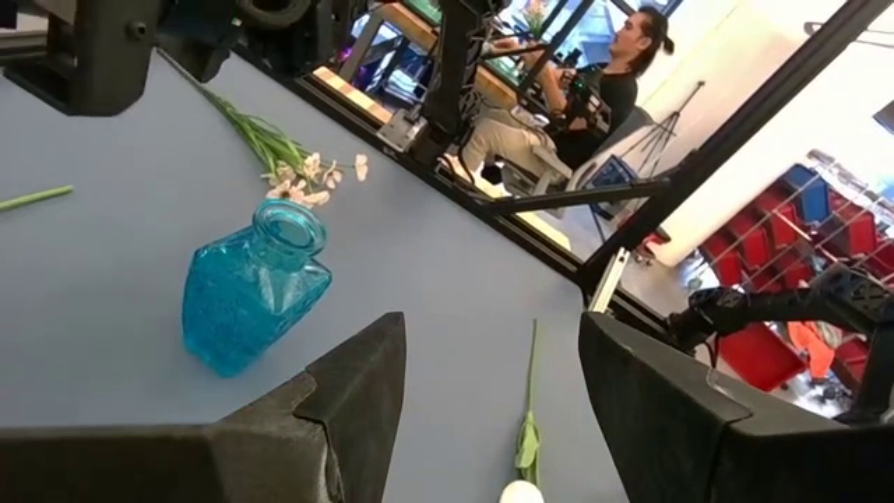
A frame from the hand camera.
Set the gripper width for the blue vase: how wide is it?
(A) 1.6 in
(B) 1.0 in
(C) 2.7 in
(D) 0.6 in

C

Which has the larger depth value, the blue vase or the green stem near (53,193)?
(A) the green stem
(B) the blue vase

A

